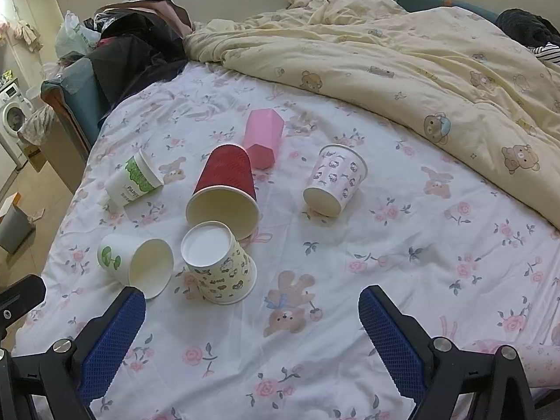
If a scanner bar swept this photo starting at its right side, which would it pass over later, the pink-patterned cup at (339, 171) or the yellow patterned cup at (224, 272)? The yellow patterned cup.
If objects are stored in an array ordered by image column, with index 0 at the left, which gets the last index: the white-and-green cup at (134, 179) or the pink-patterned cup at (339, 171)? The pink-patterned cup.
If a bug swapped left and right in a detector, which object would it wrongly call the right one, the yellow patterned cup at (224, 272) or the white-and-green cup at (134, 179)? The white-and-green cup.
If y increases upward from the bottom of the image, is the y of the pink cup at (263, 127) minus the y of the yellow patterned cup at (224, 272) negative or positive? Positive.
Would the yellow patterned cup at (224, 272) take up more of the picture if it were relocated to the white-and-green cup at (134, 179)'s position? No.
